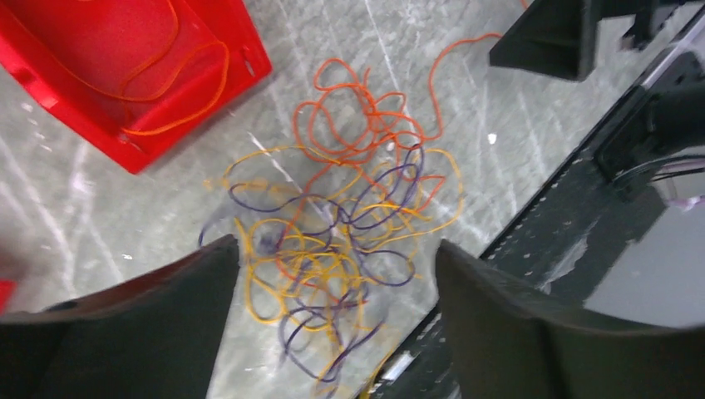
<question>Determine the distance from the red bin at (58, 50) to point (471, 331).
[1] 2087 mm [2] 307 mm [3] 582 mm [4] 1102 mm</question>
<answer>2</answer>
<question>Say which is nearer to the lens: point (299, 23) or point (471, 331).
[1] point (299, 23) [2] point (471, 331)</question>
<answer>2</answer>
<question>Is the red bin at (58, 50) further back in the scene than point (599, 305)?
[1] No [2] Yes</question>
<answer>1</answer>
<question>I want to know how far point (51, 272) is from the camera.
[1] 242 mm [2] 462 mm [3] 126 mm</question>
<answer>1</answer>
